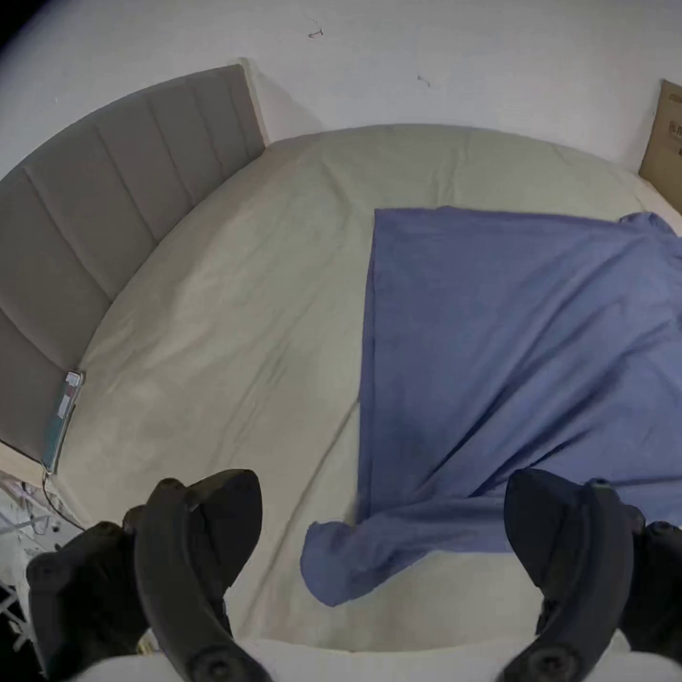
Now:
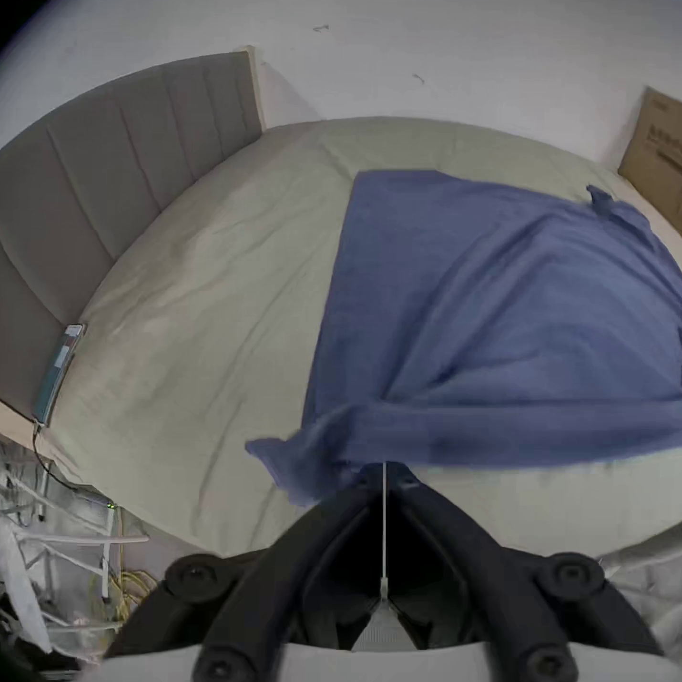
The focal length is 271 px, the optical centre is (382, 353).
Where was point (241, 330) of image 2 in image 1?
[227, 407]
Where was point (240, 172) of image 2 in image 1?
[238, 198]
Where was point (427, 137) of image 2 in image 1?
[437, 148]
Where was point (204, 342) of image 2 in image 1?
[192, 418]
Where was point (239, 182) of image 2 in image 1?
[236, 211]
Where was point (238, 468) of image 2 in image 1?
hidden
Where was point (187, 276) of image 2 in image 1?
[177, 331]
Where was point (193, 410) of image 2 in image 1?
hidden
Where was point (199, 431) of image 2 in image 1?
hidden
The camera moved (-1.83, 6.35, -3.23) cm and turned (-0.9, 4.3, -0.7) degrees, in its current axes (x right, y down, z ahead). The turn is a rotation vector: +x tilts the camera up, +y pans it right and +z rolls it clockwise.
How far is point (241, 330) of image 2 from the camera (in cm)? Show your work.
Same point in image 1: (227, 407)
Lens distortion: too large to triangulate
Depth by eye ≈ 22.9 cm
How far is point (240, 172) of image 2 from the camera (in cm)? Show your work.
Same point in image 1: (238, 198)
Lens distortion: too large to triangulate
Depth by eye ≈ 46.3 cm
